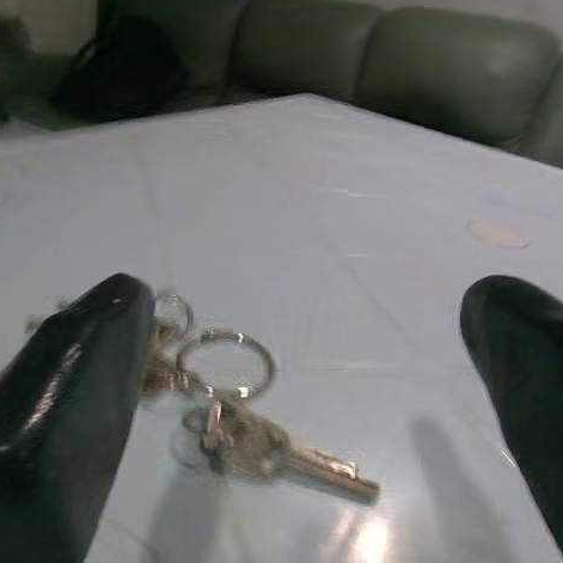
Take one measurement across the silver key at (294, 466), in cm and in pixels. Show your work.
True span ≈ 5.5 cm
Endpoints: (206, 420), (350, 495)
Span in pixels = √((350 - 206)² + (495 - 420)²) = 162 px
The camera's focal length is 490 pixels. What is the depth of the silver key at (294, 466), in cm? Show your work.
Depth = focal length · true span / span in pixels = 490 · 5.5 / 162 = 16.6 cm
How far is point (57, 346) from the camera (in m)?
0.07
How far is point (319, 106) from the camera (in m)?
0.77
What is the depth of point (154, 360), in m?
0.20
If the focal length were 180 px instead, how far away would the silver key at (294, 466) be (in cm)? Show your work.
Depth = focal length · true span / span in pixels = 180 · 5.5 / 162 = 6.1 cm
